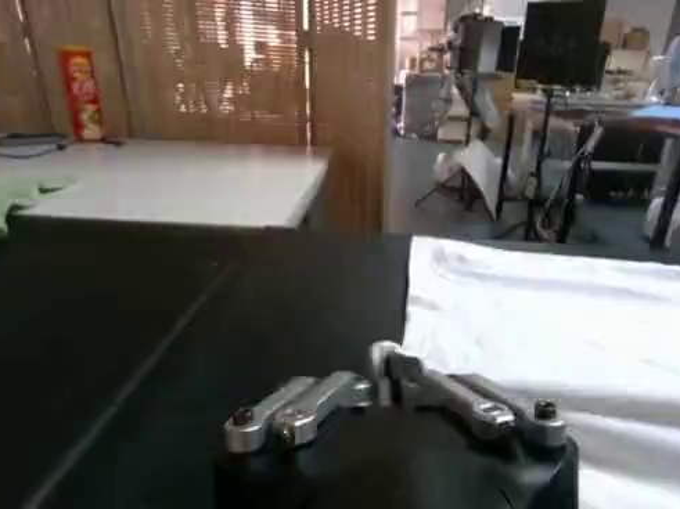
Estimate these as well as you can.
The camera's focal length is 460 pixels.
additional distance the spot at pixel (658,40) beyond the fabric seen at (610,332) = 5923 mm
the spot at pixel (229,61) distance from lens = 1134 mm
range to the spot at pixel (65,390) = 292 mm
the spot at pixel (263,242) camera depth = 522 mm
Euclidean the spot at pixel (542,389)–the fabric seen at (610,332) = 108 mm
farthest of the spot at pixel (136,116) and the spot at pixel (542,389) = the spot at pixel (136,116)
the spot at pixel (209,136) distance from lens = 1200 mm
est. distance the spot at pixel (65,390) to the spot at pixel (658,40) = 8236 mm
